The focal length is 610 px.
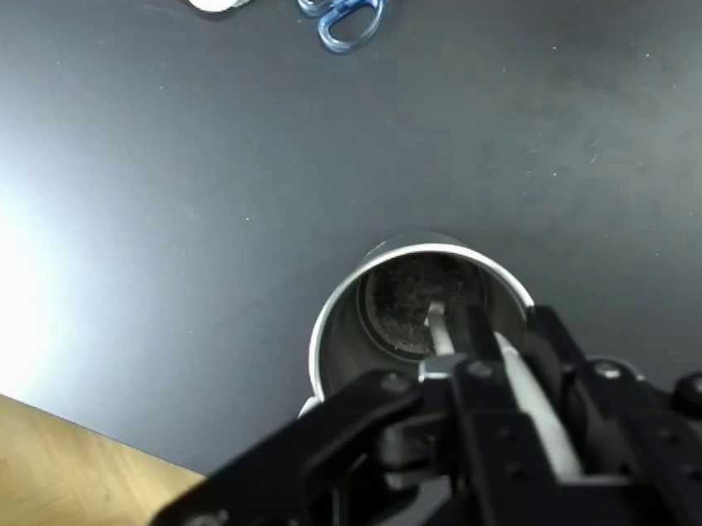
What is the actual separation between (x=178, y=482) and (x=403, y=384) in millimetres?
1266

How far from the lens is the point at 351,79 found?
43.9cm

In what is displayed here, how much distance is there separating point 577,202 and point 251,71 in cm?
25.4

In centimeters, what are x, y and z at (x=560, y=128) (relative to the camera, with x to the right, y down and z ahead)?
(15.0, -9.7, 42.6)

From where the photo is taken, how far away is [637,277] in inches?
16.75

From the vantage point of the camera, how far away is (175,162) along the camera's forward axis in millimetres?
456

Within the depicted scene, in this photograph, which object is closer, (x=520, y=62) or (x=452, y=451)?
(x=452, y=451)

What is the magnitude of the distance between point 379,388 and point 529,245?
1.117 feet

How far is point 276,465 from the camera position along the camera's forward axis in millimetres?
97

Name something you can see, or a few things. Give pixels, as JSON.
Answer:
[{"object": "brush", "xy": [439, 329]}]

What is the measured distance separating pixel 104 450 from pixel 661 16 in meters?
1.243

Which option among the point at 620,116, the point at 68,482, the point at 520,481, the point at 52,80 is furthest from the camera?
the point at 68,482

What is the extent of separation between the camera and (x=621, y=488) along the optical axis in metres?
0.091

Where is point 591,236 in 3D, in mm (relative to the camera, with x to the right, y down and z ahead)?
(175, -20, 427)

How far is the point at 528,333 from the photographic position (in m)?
0.161

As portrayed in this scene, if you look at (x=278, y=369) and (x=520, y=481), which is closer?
(x=520, y=481)

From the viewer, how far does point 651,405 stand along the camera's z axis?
10.8 centimetres

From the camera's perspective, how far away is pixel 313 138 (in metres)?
0.444
